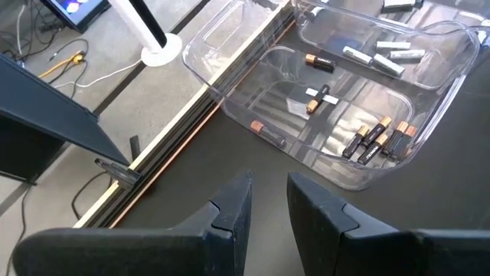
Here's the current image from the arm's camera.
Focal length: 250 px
Would a gripper starting at the left edge of the image have more or less risk of hitting the black-and-copper battery at (x=378, y=129) than one at the right edge?
=> less
Does the white battery at (x=360, y=57) lie within pixel columns width / 2 to width?
=> yes
Using screen coordinates where y increases downward, is the dy needed to move a cursor from the copper-topped black battery at (x=390, y=145) to the white battery at (x=360, y=57) positive or negative?
=> negative
If the gripper moved sideways into the copper-topped black battery at (x=390, y=145), which side of the gripper, right or left, would trail behind the contact, as the camera sees it?
=> left
